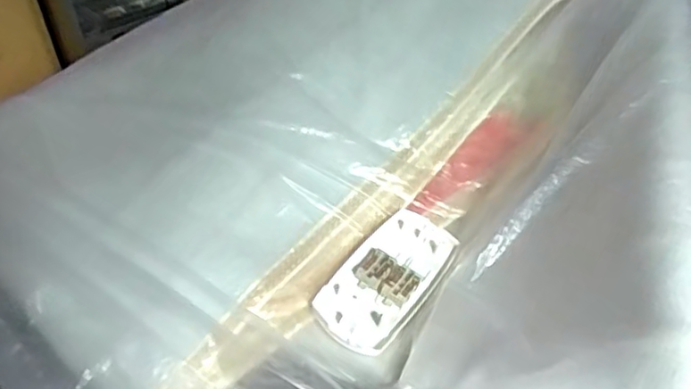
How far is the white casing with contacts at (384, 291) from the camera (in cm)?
39.3
